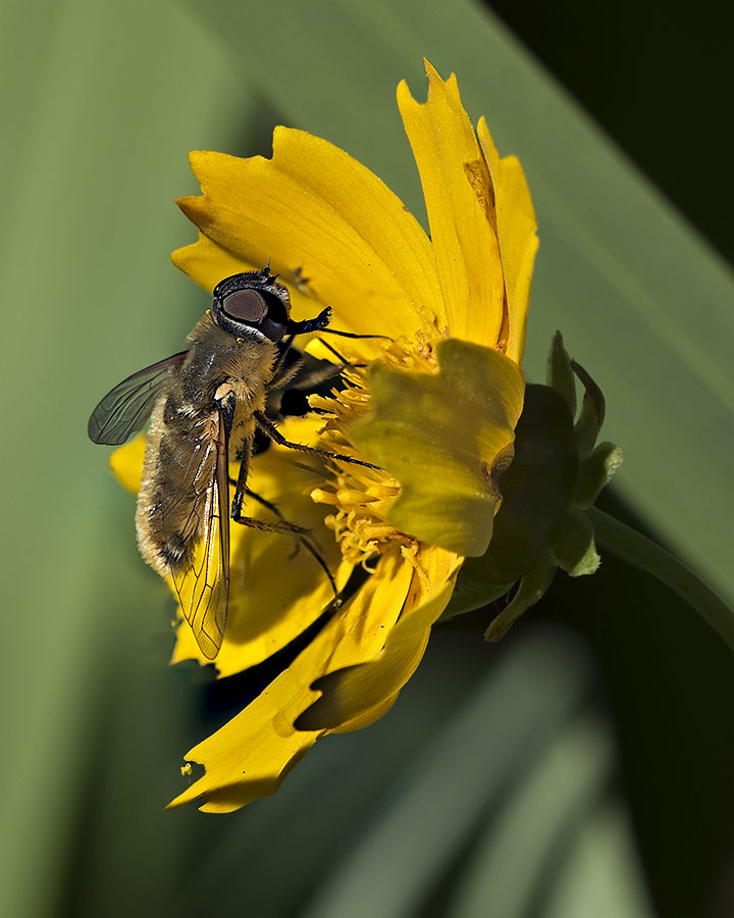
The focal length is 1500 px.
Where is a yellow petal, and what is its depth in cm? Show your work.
Position in the image: (457, 208)
Edge pixels: (426, 61), (485, 343)
Size in pixels = √((485 − 426)² + (343 − 61)²) = 288 px
Real size ≈ 1.0 cm
Depth = focal length × real size ÷ size in pixels = 1500 × 1.0 ÷ 288 = 5.2 cm
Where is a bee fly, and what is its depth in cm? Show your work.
Position in the image: (208, 440)
Edge pixels: (202, 651), (242, 274)
Size in pixels = √((242 − 202)² + (651 − 274)²) = 379 px
Real size ≈ 1.5 cm
Depth = focal length × real size ÷ size in pixels = 1500 × 1.5 ÷ 379 = 5.9 cm
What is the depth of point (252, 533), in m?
0.06
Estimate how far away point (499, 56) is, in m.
0.06
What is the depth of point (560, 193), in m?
0.06
